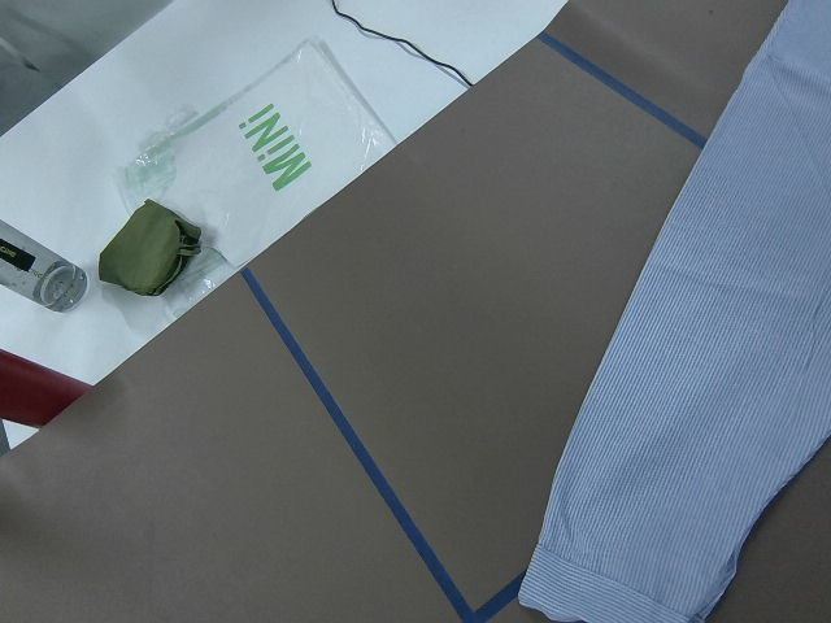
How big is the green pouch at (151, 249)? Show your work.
Real size ≈ 11.3 cm
Edge pixels: (122, 286), (179, 217)
Apparent size = √((179 - 122)² + (286 - 217)²) = 89 px
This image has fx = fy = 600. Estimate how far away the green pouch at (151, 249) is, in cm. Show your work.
Distance = focal length · real size / apparent size = 600 · 11.3 / 89 = 76.2 cm
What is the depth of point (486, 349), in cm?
51.4
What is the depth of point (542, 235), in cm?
54.3
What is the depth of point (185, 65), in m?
0.978
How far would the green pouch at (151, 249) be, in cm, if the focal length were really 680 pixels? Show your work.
Distance = focal length · real size / apparent size = 680 · 11.3 / 89 = 86.3 cm
